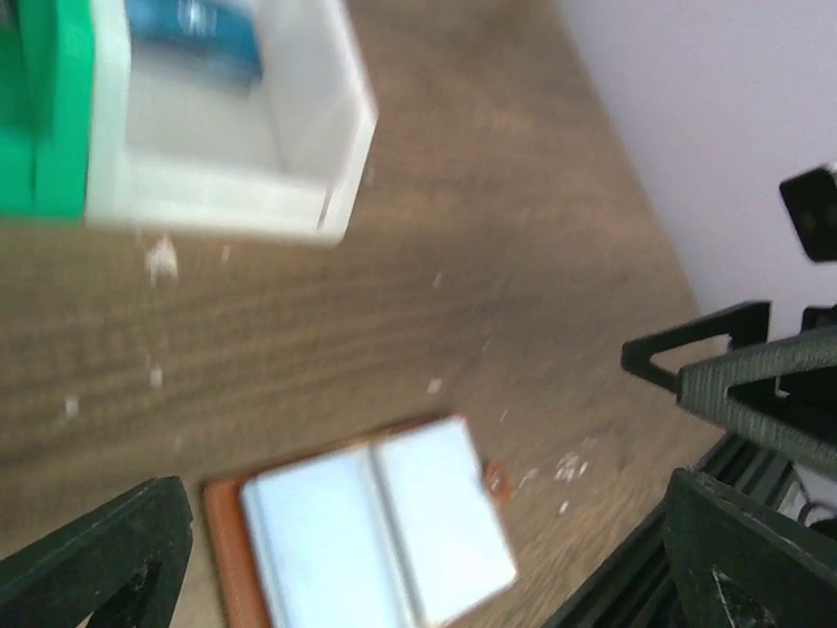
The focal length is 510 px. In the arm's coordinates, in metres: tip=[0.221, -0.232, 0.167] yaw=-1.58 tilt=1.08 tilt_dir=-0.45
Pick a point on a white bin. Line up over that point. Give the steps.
White bin: pixel (314, 118)
Where the gripper would land: (184, 554)
Gap right in the picture ≈ 0.012 m
Gap up in the picture ≈ 0.219 m
Picture right, in the arm's axes = (cos(yaw), sin(yaw)) = (cos(-1.58), sin(-1.58)) = (-0.009, -1.000)
Picture up, in the arm's axes = (-sin(yaw), cos(yaw)) = (1.000, -0.009)
Move = gap right * picture right + gap up * picture up = 0.012 * (-0.009, -1.000) + 0.219 * (1.000, -0.009) = (0.219, -0.014) m
New position = tip + move = (0.221, -0.232) + (0.219, -0.014) = (0.440, -0.246) m
Length of the move = sqrt(0.219^2 + (-0.014)^2) = 0.219 m
Already lined up (within 0.02 m)? 0.219 >= 0.02, so no
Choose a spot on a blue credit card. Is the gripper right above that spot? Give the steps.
Blue credit card: pixel (203, 33)
Where the gripper would land: (184, 554)
Gap right in the picture ≈ -0.050 m (measured in the arm's xy plane; from this camera angle, the point appears right of the landing spot)
Gap up in the picture ≈ 0.268 m
Picture right, in the arm's axes = (cos(yaw), sin(yaw)) = (cos(-1.58), sin(-1.58)) = (-0.009, -1.000)
Picture up, in the arm's axes = (-sin(yaw), cos(yaw)) = (1.000, -0.009)
Move = gap right * picture right + gap up * picture up = -0.050 * (-0.009, -1.000) + 0.268 * (1.000, -0.009) = (0.268, 0.048) m
New position = tip + move = (0.221, -0.232) + (0.268, 0.048) = (0.489, -0.184) m
Length of the move = sqrt(0.268^2 + 0.048^2) = 0.272 m
Lined up (within 0.02 m)? 0.272 >= 0.02, so no
